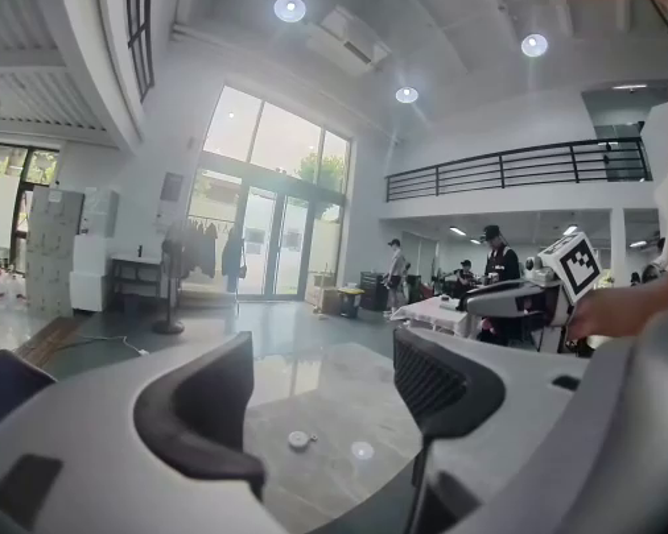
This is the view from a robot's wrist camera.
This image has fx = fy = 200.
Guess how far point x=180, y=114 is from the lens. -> 221.8 cm
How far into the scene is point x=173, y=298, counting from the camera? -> 274.1 cm
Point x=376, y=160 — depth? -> 541.1 cm
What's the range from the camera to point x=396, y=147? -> 551.1 cm
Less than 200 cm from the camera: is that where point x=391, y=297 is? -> Nope
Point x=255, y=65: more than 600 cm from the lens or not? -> Nope
